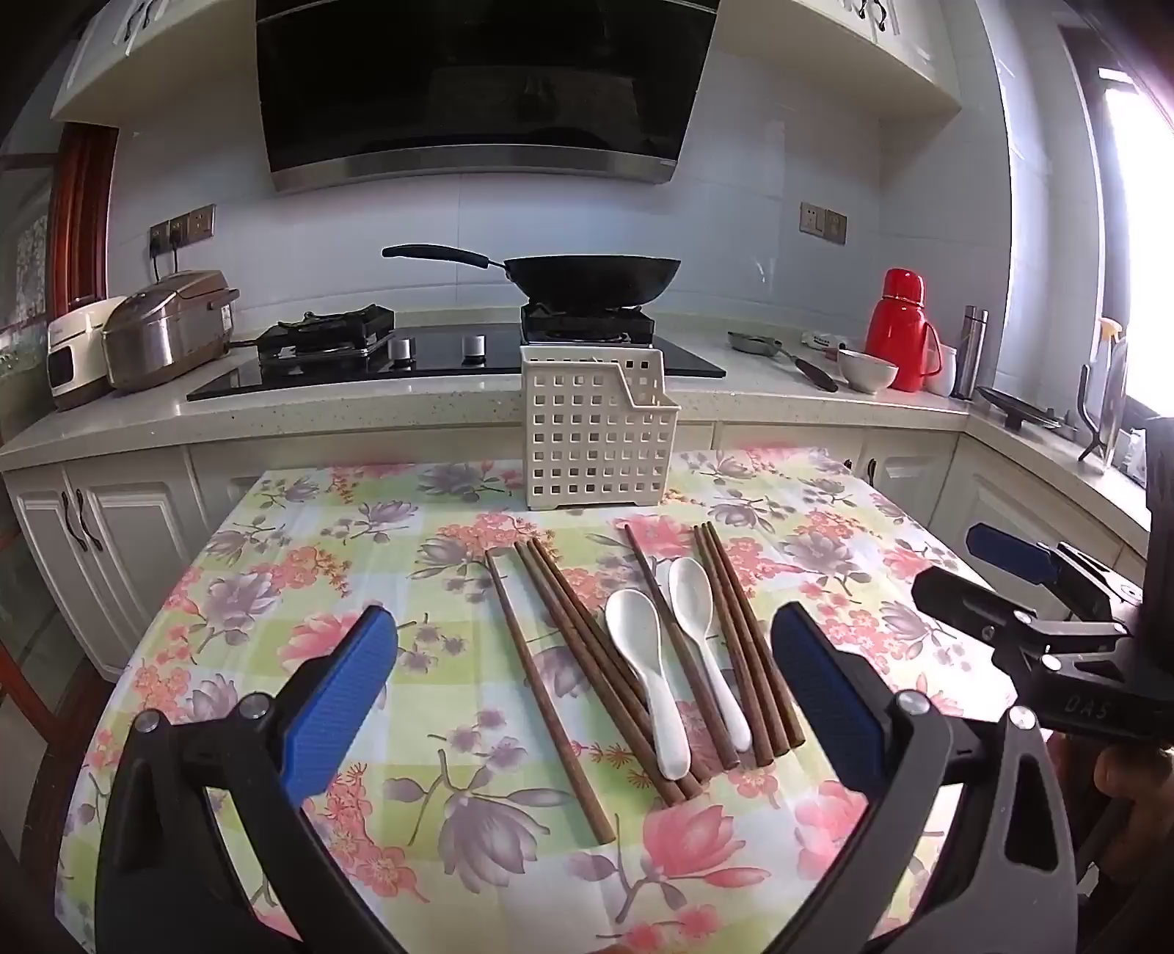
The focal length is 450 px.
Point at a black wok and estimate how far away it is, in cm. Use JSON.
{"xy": [564, 282], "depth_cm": 63.9}
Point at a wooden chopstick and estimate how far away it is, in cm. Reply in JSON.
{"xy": [585, 793], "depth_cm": 18.9}
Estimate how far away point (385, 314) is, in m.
0.730
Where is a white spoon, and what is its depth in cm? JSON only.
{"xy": [629, 614], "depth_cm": 30.0}
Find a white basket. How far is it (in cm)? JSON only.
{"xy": [601, 419], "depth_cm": 41.0}
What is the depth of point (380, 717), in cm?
21.9
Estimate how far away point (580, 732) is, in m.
0.228
